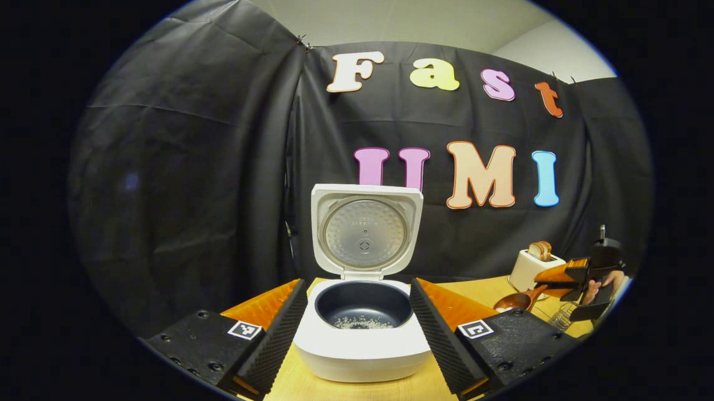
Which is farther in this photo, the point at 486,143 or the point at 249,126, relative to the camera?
the point at 486,143

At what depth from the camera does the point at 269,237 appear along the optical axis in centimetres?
70.1

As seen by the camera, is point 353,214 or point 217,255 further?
point 217,255

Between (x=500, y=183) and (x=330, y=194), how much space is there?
755 mm

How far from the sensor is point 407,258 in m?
0.405

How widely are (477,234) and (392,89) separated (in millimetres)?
840

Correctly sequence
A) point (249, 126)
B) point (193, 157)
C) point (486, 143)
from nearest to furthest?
1. point (193, 157)
2. point (249, 126)
3. point (486, 143)

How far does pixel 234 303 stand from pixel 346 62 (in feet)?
4.426

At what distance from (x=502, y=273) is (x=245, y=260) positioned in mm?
1129

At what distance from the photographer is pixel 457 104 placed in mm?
718

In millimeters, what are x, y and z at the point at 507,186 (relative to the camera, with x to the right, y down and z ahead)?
(671, -67, 702)

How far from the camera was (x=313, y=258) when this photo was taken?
2.695 ft

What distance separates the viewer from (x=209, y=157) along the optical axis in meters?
0.440

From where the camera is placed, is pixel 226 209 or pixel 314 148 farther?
pixel 314 148

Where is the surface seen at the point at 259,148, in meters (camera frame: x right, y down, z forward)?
(-0.368, -0.219, 0.664)

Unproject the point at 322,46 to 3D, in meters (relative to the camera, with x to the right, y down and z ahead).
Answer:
(-0.214, -1.071, 0.850)

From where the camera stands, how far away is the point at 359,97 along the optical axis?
0.824 m

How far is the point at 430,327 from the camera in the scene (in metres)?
0.088

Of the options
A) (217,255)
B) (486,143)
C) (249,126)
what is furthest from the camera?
(486,143)

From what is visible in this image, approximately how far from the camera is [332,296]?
391 millimetres

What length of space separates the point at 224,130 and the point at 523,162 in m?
1.213

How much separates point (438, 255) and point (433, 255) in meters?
0.021

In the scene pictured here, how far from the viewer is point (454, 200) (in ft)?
2.424
